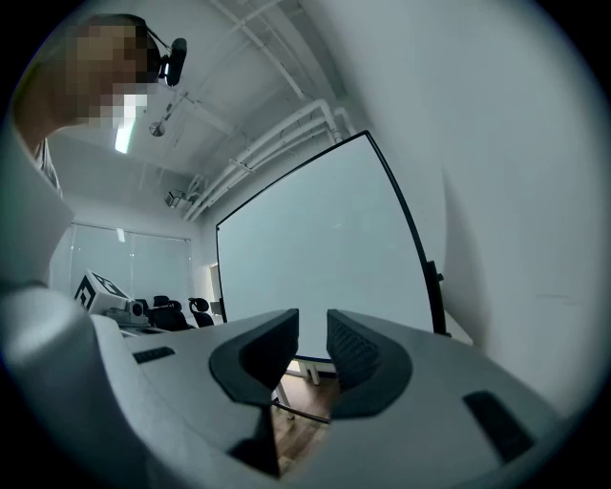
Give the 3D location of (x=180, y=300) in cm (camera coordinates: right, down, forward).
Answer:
(-251.8, 117.5, 217.9)

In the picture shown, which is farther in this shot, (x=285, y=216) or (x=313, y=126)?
(x=313, y=126)

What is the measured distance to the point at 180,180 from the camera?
7.799ft

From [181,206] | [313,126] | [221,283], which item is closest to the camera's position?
[221,283]

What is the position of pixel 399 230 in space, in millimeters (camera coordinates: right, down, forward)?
(309, -35, 442)

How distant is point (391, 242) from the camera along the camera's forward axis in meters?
0.453

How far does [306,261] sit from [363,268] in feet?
0.780

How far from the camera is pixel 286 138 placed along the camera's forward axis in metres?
1.580

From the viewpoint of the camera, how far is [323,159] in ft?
1.999

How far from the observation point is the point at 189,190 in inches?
93.60

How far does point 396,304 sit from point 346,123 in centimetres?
191.2

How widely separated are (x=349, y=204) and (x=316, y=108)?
58.96 inches

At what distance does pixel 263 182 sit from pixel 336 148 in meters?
1.783

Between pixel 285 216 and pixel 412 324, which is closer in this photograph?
pixel 412 324

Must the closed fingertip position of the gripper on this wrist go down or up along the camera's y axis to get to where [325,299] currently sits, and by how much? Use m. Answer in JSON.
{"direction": "down", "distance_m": 0.184}

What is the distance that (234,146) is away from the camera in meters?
2.069

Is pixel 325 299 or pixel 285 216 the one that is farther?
pixel 285 216

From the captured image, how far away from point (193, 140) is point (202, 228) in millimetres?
1903

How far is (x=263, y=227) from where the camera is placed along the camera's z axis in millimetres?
770

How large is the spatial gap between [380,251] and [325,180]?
37.6 centimetres

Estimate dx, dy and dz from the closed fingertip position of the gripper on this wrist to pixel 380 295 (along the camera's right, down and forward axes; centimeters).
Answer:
(25.8, 13.7, 34.8)

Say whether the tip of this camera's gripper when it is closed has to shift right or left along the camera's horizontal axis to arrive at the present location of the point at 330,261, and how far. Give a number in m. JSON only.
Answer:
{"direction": "right", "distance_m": 0.096}

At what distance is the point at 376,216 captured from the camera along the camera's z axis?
0.486 meters

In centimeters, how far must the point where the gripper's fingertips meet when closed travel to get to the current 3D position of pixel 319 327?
55.1

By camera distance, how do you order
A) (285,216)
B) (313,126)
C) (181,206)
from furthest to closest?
1. (181,206)
2. (313,126)
3. (285,216)

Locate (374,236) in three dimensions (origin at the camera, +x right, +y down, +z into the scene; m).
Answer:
(0.235, -0.016, 0.485)

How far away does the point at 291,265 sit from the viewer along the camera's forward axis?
657 millimetres
